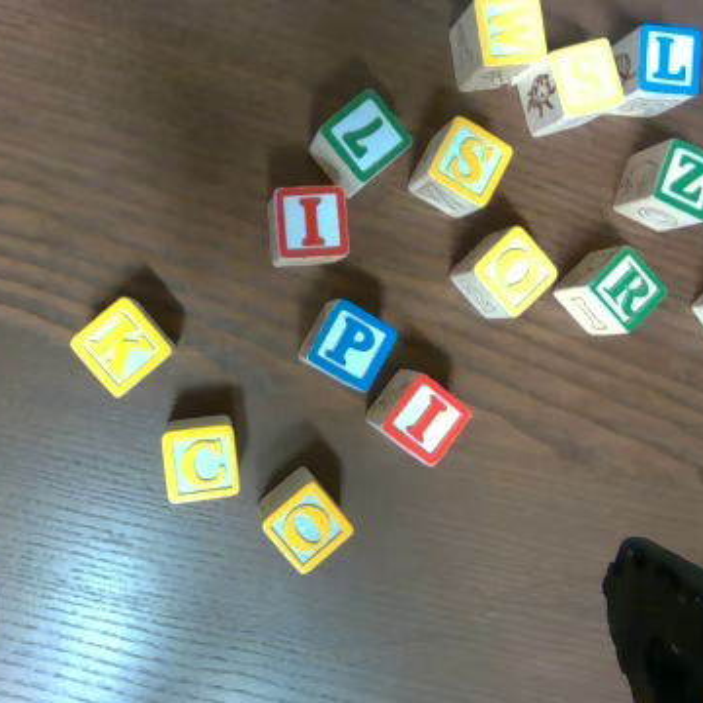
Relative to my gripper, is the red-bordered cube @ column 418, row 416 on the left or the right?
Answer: right
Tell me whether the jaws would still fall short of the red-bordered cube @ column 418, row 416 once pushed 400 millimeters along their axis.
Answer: No.
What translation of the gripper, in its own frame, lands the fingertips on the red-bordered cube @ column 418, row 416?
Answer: Right 55 millimeters; down 72 millimeters; forward 161 millimeters.
